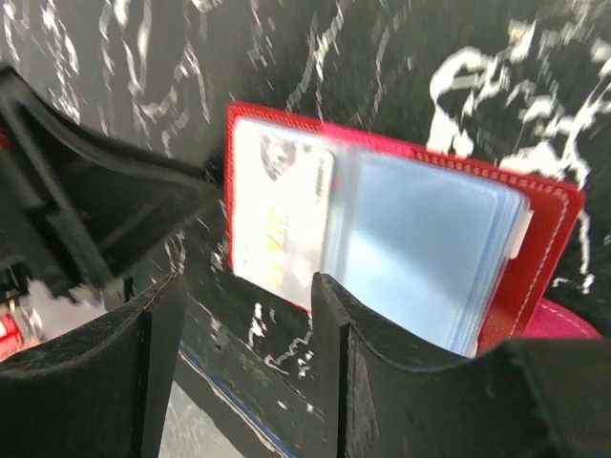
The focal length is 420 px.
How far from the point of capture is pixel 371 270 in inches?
7.33

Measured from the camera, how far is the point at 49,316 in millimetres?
624

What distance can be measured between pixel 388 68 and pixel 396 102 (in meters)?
0.013

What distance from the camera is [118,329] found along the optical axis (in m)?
0.087

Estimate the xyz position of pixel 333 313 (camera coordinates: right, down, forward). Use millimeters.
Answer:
(7, 21, 103)

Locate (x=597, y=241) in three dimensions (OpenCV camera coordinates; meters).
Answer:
(0.093, 0.004, 0.140)

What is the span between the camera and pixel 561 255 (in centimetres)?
14.8

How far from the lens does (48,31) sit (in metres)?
0.321

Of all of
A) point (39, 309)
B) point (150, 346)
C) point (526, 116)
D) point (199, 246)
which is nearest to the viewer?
point (150, 346)

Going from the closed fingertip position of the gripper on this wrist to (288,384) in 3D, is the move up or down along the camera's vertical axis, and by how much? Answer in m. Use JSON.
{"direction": "down", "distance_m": 0.083}

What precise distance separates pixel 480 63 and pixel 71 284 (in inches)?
7.45

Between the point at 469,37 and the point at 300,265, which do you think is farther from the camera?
the point at 300,265

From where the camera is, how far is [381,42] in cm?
16.1

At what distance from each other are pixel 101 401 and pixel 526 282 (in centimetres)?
14.1

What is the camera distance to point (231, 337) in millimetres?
298

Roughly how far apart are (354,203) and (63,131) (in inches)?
4.96

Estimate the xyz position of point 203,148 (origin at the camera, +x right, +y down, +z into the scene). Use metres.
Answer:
(-0.062, -0.049, 0.246)

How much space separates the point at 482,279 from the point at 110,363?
129mm

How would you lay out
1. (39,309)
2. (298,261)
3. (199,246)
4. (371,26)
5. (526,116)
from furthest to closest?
(39,309) > (199,246) > (298,261) > (371,26) > (526,116)

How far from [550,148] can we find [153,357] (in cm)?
13.6

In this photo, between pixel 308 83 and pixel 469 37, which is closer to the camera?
pixel 469 37

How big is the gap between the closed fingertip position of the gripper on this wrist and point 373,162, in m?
0.070

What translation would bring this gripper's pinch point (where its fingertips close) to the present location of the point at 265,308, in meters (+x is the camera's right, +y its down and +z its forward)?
(-0.004, 0.031, 0.112)

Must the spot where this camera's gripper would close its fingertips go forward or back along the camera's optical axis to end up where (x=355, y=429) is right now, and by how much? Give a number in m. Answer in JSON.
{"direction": "back", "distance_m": 0.070}

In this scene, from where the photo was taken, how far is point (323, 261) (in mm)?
204

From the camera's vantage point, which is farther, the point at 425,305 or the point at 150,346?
the point at 425,305

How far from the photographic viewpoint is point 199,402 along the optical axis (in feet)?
1.207
